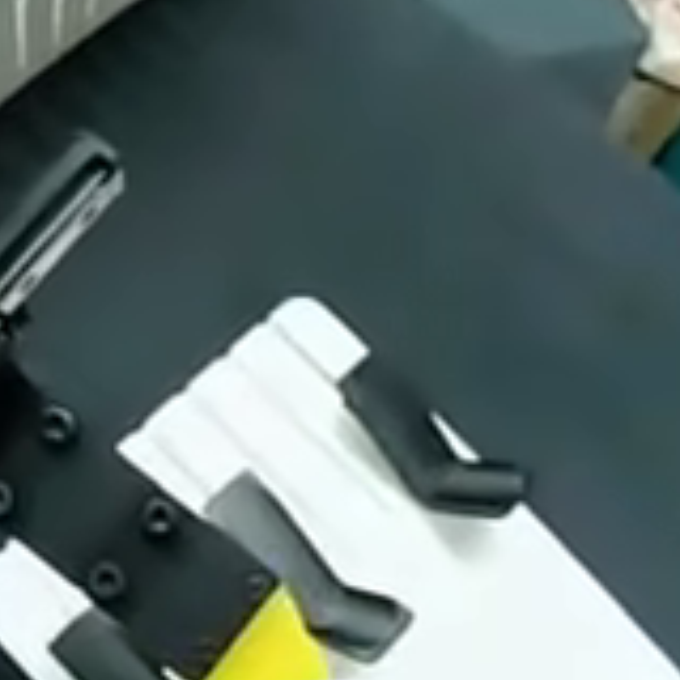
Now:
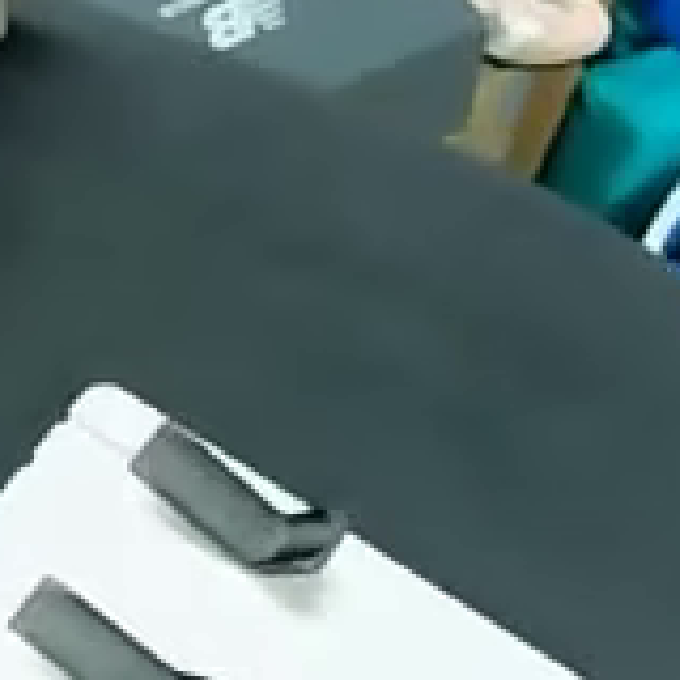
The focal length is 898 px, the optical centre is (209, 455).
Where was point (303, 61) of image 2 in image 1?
[495, 31]
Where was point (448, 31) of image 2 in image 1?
[616, 36]
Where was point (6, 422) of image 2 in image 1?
[207, 311]
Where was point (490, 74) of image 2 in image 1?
[633, 83]
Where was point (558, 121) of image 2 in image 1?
[666, 138]
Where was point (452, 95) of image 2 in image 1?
[600, 96]
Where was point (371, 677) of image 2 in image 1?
[510, 626]
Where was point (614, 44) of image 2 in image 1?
out of view
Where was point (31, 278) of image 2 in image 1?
[243, 178]
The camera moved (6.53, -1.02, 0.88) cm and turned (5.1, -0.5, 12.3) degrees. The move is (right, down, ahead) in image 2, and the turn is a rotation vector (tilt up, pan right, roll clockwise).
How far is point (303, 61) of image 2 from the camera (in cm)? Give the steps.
In image 1: (495, 31)
Lens distortion: too large to triangulate
Estimated depth ≈ 56.9 cm
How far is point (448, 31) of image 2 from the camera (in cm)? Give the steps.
In image 1: (616, 36)
Lens distortion: too large to triangulate
Estimated depth ≈ 58.6 cm
